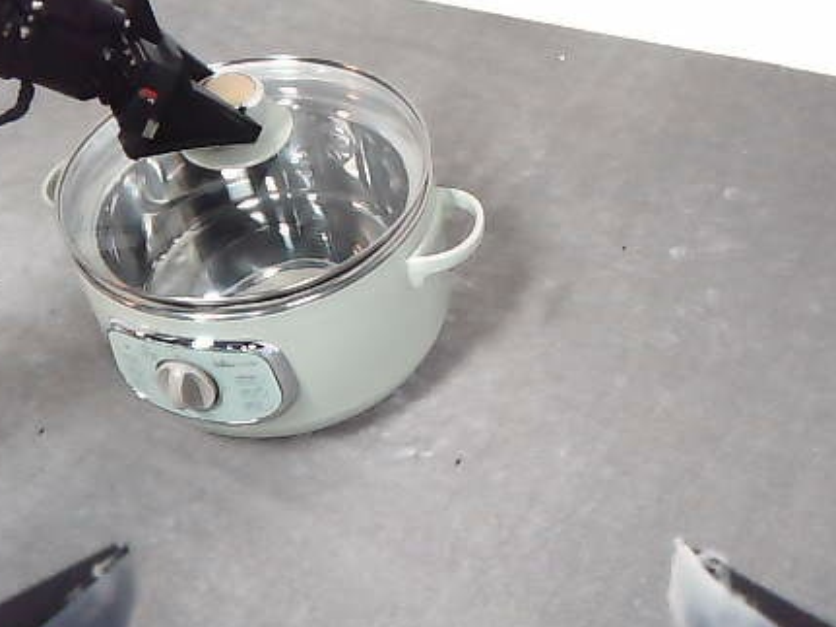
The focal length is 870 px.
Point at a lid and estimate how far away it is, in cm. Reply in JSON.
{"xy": [200, 228], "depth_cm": 63.4}
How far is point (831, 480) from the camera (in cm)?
54.2
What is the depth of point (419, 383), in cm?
61.8
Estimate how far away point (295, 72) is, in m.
0.58
